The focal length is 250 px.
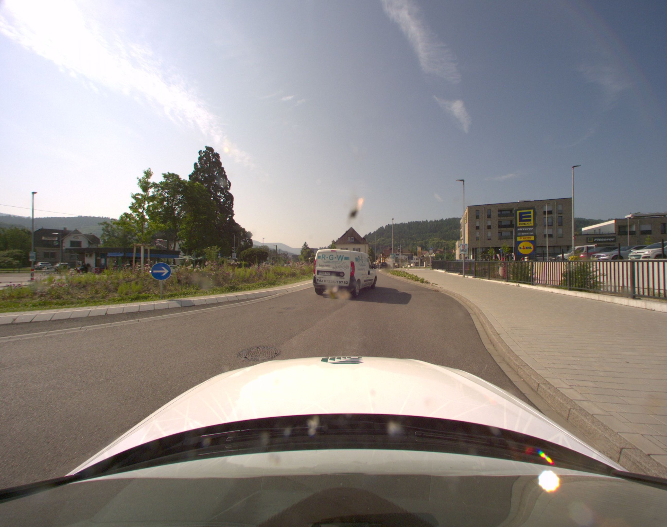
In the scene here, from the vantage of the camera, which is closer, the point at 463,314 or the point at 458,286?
the point at 463,314

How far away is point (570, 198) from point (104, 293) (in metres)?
88.9

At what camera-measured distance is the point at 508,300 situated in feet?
27.7

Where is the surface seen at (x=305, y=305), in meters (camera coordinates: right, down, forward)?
(-1.07, 1.41, 8.13)

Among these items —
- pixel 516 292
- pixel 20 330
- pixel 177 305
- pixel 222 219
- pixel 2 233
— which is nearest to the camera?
pixel 20 330

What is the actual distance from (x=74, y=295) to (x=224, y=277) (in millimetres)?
5415

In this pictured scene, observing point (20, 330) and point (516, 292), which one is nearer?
point (20, 330)

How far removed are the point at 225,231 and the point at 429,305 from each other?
58792mm

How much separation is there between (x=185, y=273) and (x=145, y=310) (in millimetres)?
5289

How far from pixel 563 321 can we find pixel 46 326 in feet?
38.5

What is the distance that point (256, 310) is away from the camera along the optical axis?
293 inches

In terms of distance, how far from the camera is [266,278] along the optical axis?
1568 cm

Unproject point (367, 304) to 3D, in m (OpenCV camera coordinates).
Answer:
(0.96, 1.38, 8.32)

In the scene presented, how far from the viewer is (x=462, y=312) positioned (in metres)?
7.24

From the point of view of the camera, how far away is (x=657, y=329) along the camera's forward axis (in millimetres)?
4729

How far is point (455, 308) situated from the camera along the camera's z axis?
7.92 metres

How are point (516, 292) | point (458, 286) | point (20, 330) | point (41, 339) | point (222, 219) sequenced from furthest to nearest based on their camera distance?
1. point (222, 219)
2. point (458, 286)
3. point (516, 292)
4. point (20, 330)
5. point (41, 339)

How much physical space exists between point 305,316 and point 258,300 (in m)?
3.04

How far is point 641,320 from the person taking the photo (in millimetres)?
5366

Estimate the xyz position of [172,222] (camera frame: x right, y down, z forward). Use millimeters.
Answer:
(-28546, -6714, 43108)

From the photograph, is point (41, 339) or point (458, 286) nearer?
point (41, 339)

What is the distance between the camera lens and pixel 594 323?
5295 mm

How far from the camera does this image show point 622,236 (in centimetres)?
6002
